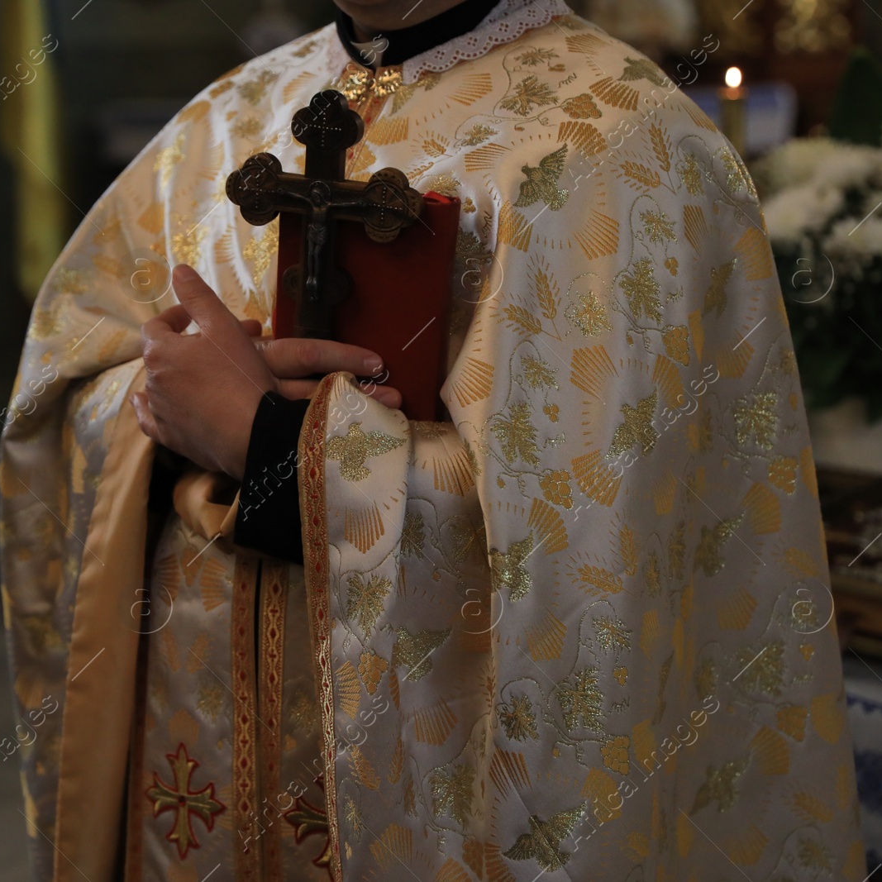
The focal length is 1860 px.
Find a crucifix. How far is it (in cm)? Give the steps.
Pixel: (322, 204)
Edge pixels: (322, 336), (327, 90)
Size in the image = √((327 − 322)² + (336 − 90)²) = 246 px
True size ≈ 16.1 cm
Distance = focal length × true size ÷ size in the image = 1860 × 16.1 ÷ 246 = 121.7 cm
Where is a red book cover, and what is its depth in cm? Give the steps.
Pixel: (389, 299)
Edge pixels: (353, 222), (440, 410)
Size in the image = √((440 − 353)² + (410 − 222)²) = 207 px
True size ≈ 13.5 cm
Distance = focal length × true size ÷ size in the image = 1860 × 13.5 ÷ 207 = 121.3 cm
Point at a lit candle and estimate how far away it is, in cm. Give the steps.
Pixel: (733, 110)
Edge pixels: (731, 68), (739, 154)
Size in the image = √((739 − 731)² + (154 − 68)²) = 86 px
True size ≈ 8.4 cm
Distance = focal length × true size ÷ size in the image = 1860 × 8.4 ÷ 86 = 181.7 cm
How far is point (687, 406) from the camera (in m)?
1.21
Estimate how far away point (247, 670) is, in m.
1.29
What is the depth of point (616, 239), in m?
1.20
